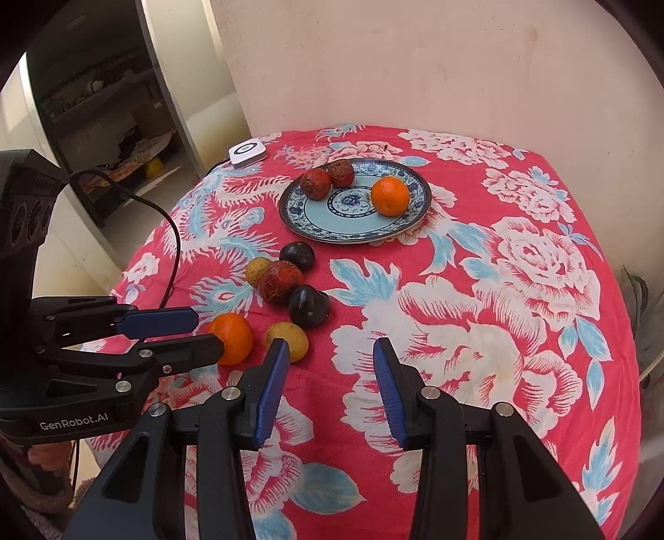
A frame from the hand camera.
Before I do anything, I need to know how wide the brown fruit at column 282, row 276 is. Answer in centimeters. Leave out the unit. 3
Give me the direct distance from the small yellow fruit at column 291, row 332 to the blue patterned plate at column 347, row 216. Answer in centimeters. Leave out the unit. 13
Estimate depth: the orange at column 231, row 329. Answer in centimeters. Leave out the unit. 15
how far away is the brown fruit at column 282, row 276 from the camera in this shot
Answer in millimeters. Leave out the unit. 163
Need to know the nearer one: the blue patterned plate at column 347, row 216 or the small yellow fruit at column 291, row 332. small yellow fruit
